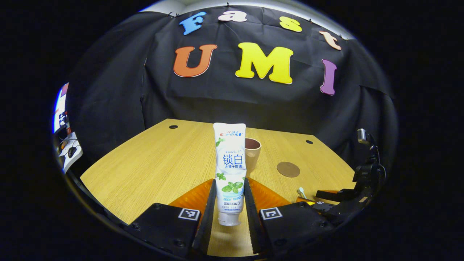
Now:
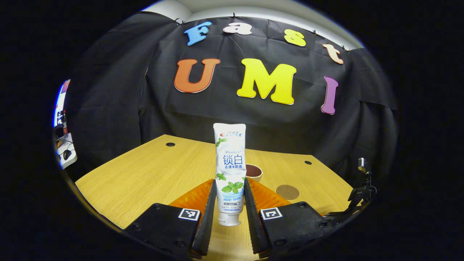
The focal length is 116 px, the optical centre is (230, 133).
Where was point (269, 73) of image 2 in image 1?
[266, 55]
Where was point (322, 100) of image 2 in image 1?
[320, 81]
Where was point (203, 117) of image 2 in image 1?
[203, 100]
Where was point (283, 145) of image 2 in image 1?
[283, 124]
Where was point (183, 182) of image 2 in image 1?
[186, 159]
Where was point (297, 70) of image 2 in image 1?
[294, 52]
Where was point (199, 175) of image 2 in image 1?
[202, 152]
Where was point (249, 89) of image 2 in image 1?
[247, 70]
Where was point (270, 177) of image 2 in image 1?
[270, 154]
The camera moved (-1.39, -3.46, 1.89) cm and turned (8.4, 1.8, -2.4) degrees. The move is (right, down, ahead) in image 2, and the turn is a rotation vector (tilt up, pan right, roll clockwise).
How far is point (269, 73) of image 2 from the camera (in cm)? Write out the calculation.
Match in image 1: (266, 55)
Lens distortion: too large to triangulate
Estimated depth: about 57.3 cm
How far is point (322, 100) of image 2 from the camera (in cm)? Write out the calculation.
Match in image 1: (320, 81)
Lens distortion: too large to triangulate
Estimated depth: about 57.1 cm
